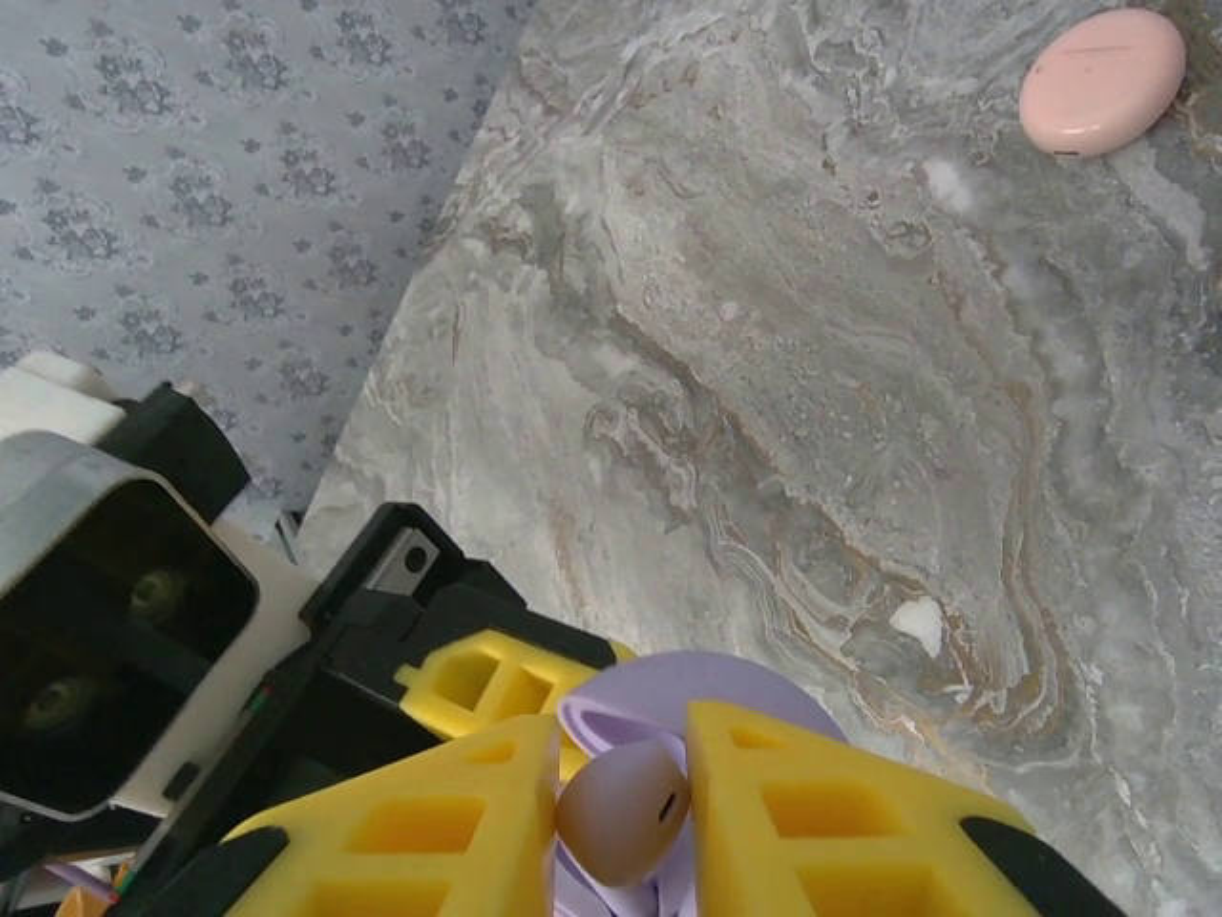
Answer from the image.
the small lilac plastic earbud at 621,810 width estimate:
1.5cm.
the salmon-pink oval disc at 1104,81 to the small lilac plastic earbud at 621,810 straight line:
29.2cm.
the salmon-pink oval disc at 1104,81 observed depth:
25.3cm.
the small lilac plastic earbud at 621,810 camera range:
8.3cm.
